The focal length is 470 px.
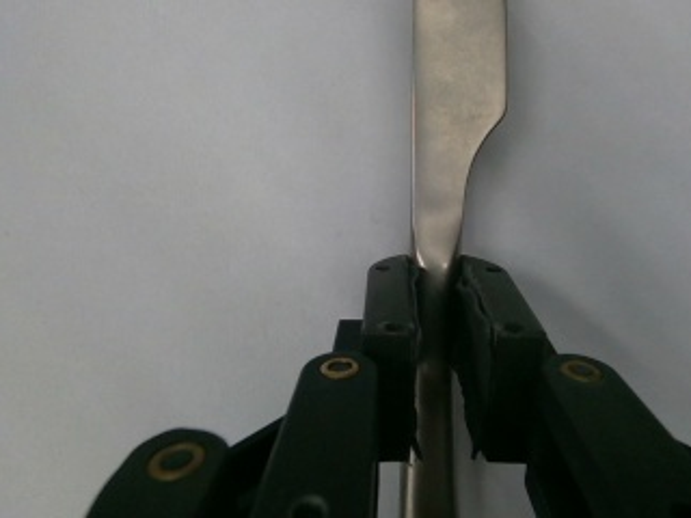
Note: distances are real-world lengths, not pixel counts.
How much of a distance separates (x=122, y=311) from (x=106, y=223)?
2.3cm

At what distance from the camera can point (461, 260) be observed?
9.2cm

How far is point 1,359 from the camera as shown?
0.131 meters

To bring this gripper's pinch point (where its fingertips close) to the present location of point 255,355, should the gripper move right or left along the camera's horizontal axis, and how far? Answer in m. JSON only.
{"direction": "left", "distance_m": 0.041}

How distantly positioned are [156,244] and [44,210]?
3.3cm

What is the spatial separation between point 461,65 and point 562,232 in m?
0.048

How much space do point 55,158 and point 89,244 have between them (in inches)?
0.99

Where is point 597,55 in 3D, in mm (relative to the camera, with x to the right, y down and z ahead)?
(62, -50, 110)

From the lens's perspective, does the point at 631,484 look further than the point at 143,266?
No

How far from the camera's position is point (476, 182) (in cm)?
11.3

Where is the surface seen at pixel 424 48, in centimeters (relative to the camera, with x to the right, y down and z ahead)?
(1.5, -4.0, 8.8)

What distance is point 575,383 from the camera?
6.1cm

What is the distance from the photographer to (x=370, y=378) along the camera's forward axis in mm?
65

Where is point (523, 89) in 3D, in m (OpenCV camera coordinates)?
(0.044, -0.042, 0.112)

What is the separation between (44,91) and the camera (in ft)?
0.432

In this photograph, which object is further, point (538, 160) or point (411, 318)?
point (538, 160)

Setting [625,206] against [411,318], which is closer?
[411,318]

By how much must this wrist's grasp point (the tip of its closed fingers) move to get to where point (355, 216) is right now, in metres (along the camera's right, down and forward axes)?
(-0.016, -0.017, 0.007)

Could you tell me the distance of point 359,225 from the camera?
4.63 inches

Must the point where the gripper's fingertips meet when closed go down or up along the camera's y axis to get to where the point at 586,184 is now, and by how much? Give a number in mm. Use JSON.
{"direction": "up", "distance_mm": 25}

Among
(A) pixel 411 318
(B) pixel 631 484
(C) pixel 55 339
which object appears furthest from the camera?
(C) pixel 55 339

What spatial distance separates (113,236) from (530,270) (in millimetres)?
107

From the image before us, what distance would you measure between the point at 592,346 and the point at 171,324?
10.5 centimetres

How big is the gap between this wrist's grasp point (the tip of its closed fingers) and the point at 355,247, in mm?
20

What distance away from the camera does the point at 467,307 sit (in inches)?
3.15

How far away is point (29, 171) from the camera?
0.432 ft

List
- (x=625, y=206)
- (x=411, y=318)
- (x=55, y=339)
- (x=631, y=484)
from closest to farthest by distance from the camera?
(x=631, y=484) < (x=411, y=318) < (x=625, y=206) < (x=55, y=339)
